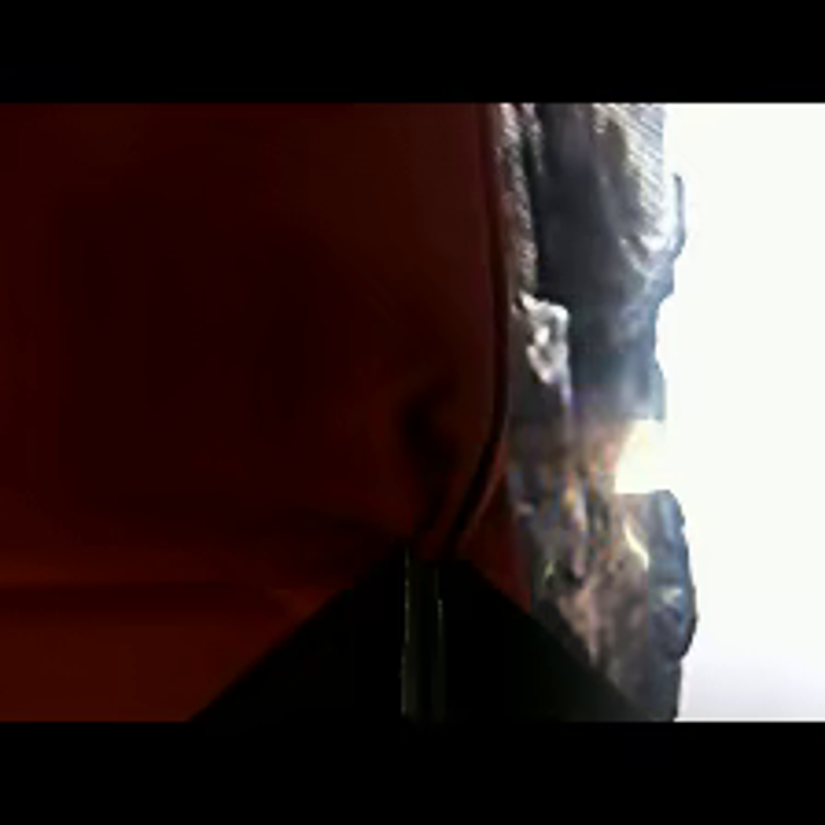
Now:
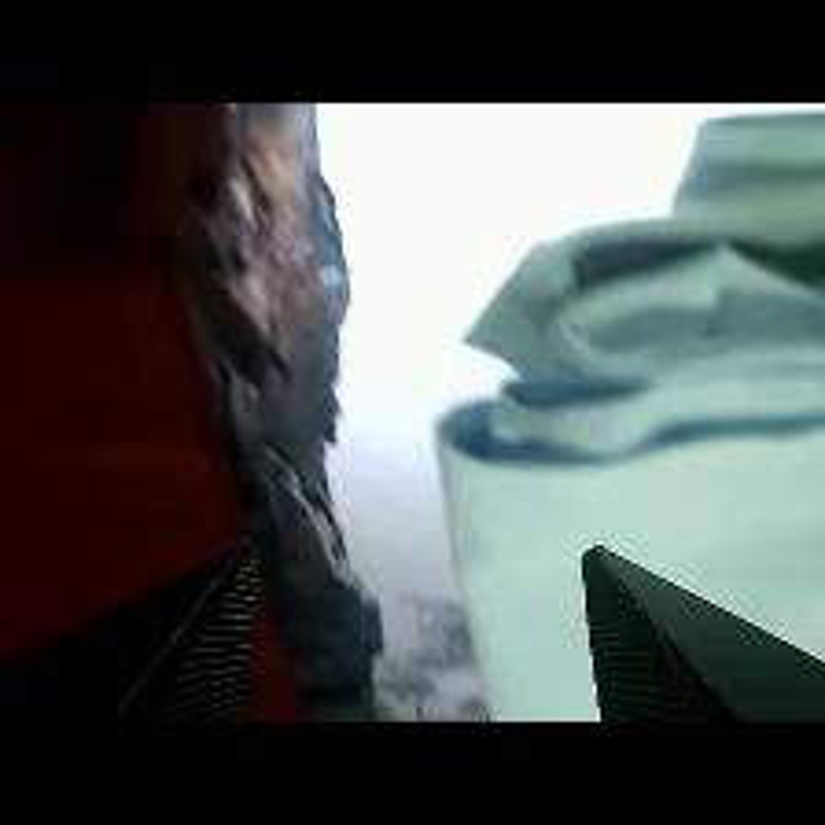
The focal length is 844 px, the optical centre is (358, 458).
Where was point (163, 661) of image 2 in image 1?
on the gripper
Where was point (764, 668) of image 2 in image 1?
on the gripper
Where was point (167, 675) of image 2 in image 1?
on the gripper
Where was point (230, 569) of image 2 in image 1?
on the gripper
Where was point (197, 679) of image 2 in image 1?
on the gripper
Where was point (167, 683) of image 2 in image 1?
on the gripper
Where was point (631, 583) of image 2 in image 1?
on the gripper
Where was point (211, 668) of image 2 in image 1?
on the gripper
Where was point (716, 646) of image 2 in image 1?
on the gripper
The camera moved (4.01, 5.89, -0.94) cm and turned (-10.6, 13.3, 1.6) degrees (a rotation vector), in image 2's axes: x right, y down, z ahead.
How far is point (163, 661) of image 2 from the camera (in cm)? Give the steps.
Match in image 1: it moves with the camera, so can't triangulate
Depth by eye ≈ 13.3 cm
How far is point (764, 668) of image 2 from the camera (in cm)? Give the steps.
Match in image 1: it moves with the camera, so can't triangulate
Depth by eye ≈ 11.7 cm
